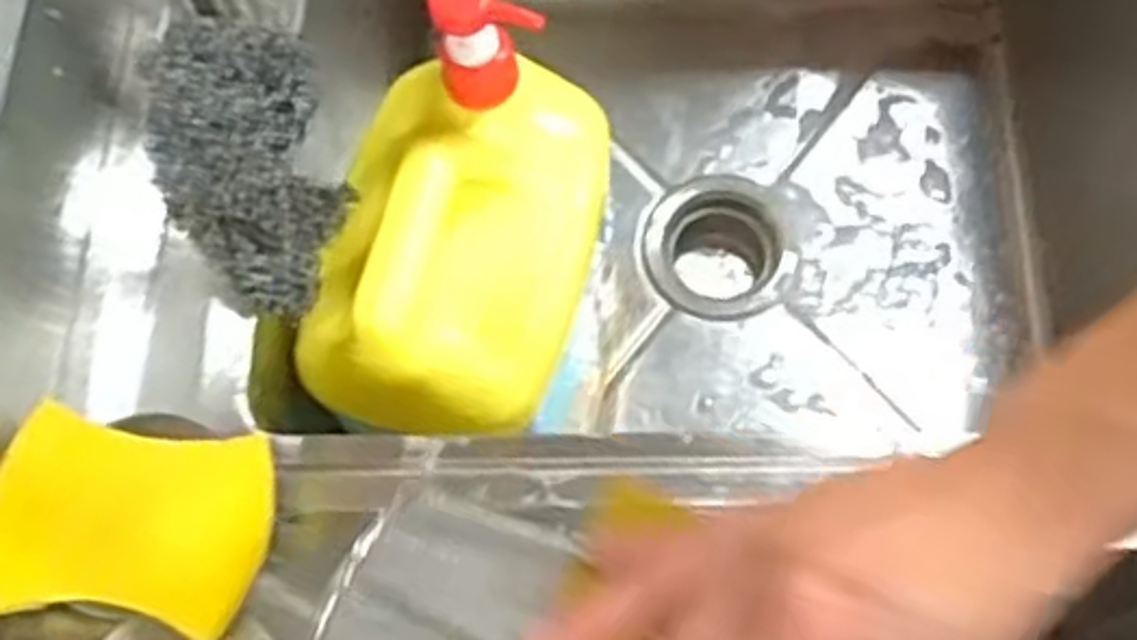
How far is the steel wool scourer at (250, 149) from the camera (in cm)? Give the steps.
Opposite edges: (205, 16), (287, 319)
Physical span ~ 14.7 cm
Span in pixels = sqrt((287 - 205)**2 + (319 - 16)**2) = 314 px
Focal length ~ 1230 px
Depth = focal length * physical span / span in pixels = 1230 * 14.7 / 314 = 57.6 cm
